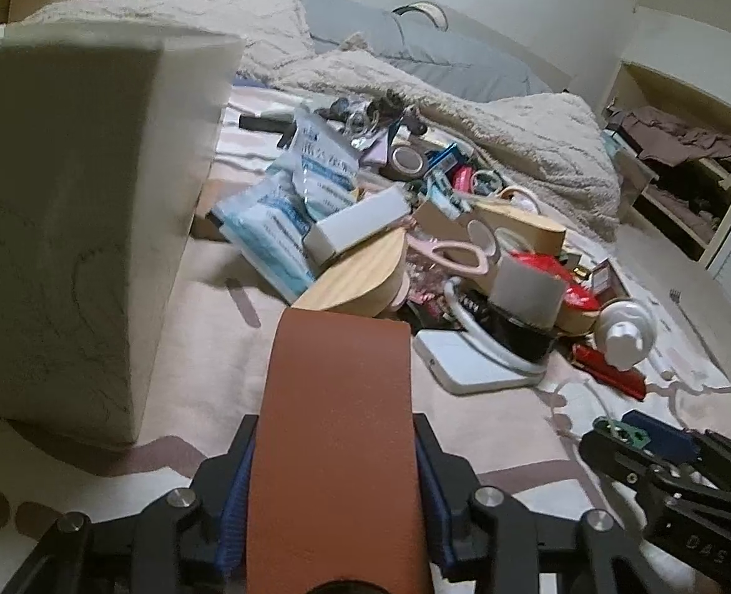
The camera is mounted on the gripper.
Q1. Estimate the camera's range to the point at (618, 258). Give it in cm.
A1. 59.1 centimetres.

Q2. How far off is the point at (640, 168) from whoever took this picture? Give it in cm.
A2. 79.9 centimetres.

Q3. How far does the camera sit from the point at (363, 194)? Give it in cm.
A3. 26.1 centimetres.

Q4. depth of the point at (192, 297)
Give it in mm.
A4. 162 millimetres.

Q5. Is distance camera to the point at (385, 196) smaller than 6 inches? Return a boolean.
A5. False

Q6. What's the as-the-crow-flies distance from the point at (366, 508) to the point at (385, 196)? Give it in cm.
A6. 17.3 centimetres.

